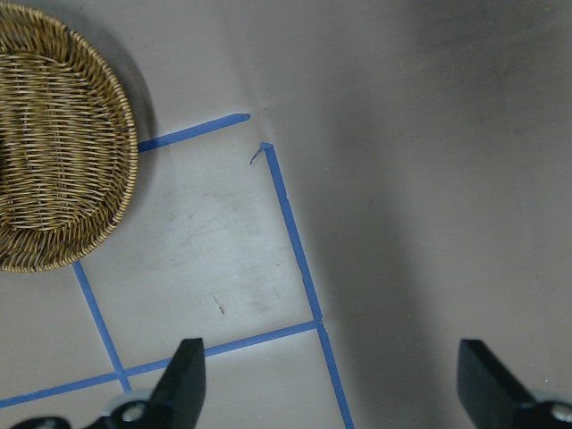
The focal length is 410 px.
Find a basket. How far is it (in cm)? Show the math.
Location: (68, 134)
Edge pixels: (68, 29), (68, 263)
Span in pixels = 263 - 29 = 234 px
Real span ≈ 21.5 cm
Depth = focal length * real span / span in pixels = 410 * 21.5 / 234 = 37.7 cm
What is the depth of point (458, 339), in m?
0.45
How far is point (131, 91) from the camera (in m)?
0.41
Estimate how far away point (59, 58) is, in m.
0.39
